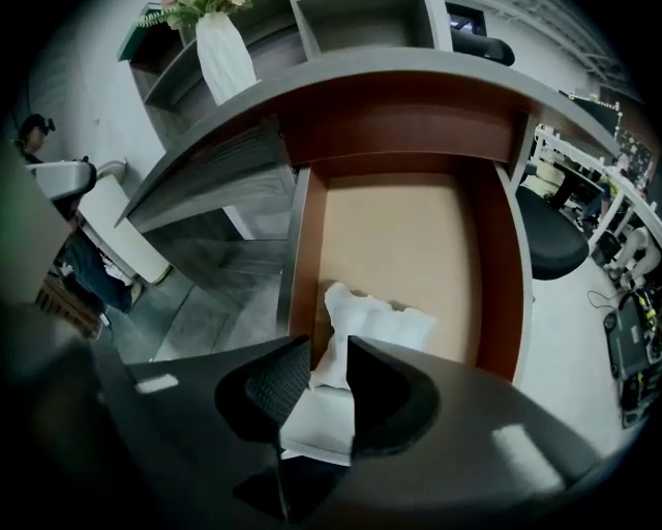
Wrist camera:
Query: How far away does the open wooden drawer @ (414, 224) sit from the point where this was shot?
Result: That's 15.0 cm.
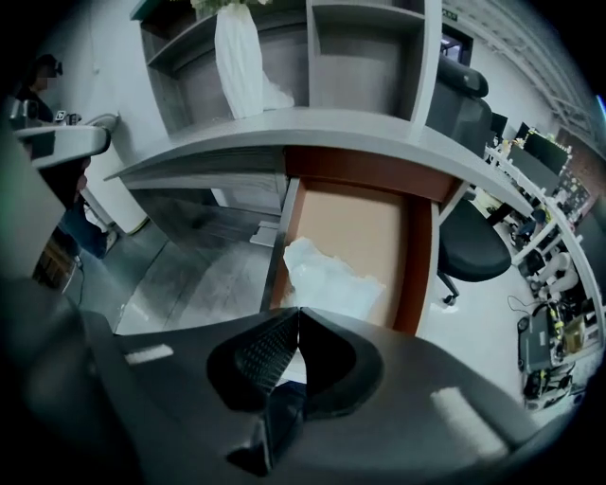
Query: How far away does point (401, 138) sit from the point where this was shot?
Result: That's 8.0 cm.
